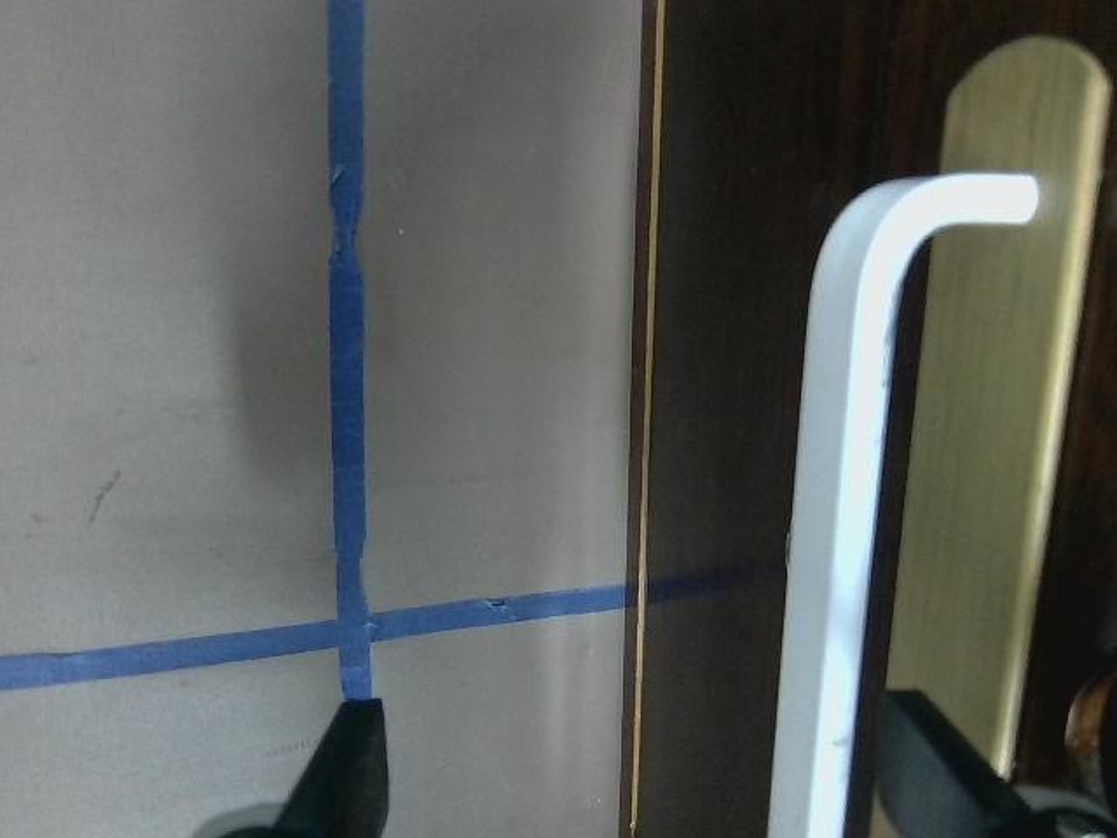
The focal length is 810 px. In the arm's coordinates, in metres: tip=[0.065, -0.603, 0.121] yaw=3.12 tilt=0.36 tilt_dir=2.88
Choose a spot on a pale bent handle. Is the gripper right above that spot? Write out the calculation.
Pale bent handle: at (882, 227)
Where the gripper would land: (473, 522)
Offset right in the image ≈ 0.028 m
Offset up in the image ≈ 0.092 m
Image right, in the arm's axes = (cos(yaw), sin(yaw)) = (cos(3.12), sin(3.12)) = (-1.000, 0.022)
Image up, in the arm's axes = (-sin(yaw), cos(yaw)) = (-0.022, -1.000)
Move = offset right · image right + offset up · image up = 0.028 · (-1.000, 0.022) + 0.092 · (-0.022, -1.000) = (-0.030, -0.091) m
Goal = tip + move = (0.065, -0.603) + (-0.030, -0.091) = (0.035, -0.694) m
Length of the move = √((-0.030)² + (-0.091)²) = 0.096 m
Lined up (within 0.02 m)? 0.096 ≥ 0.02, so no
